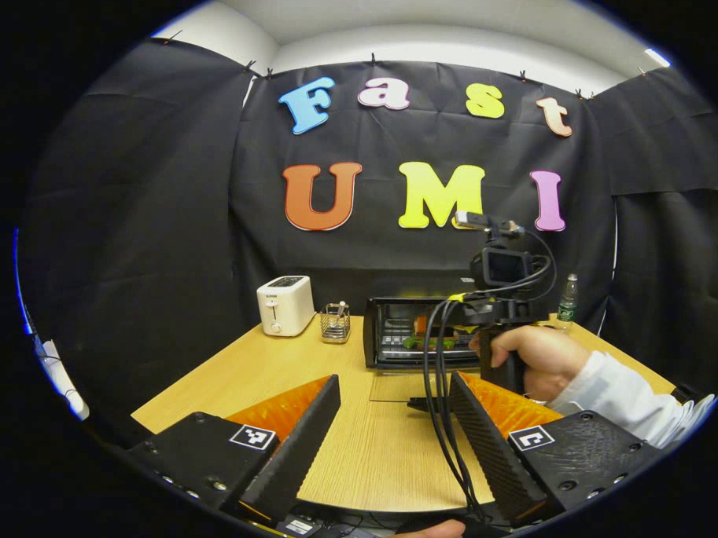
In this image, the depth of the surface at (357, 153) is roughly 887 millimetres.
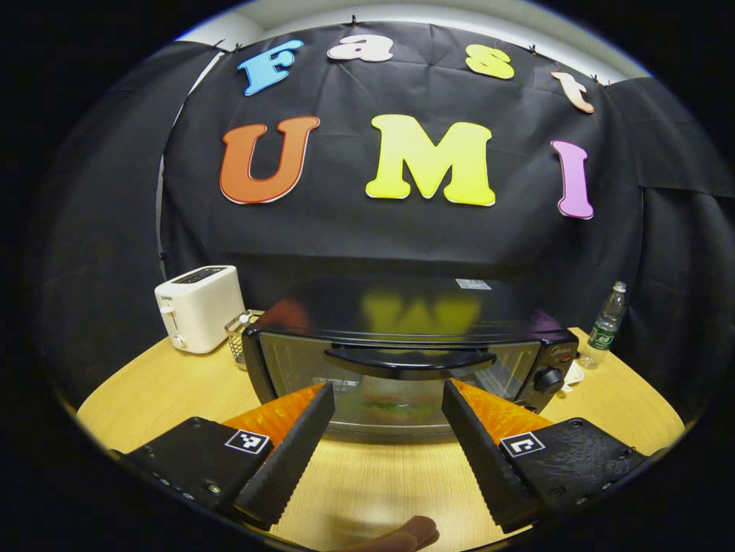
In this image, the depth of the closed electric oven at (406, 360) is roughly 162 millimetres.
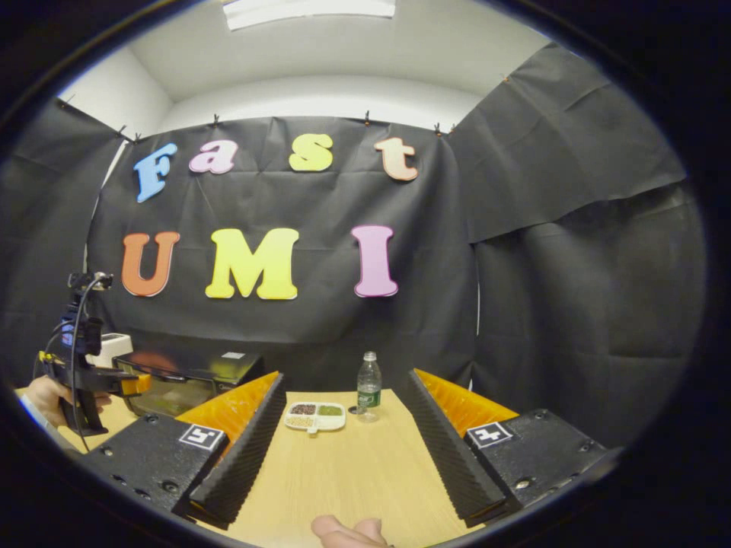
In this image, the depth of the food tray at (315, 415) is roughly 527 millimetres.
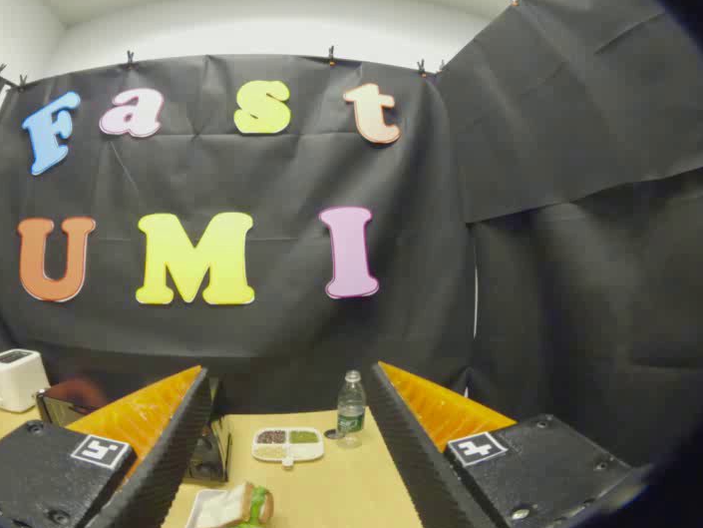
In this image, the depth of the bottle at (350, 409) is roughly 622 millimetres.
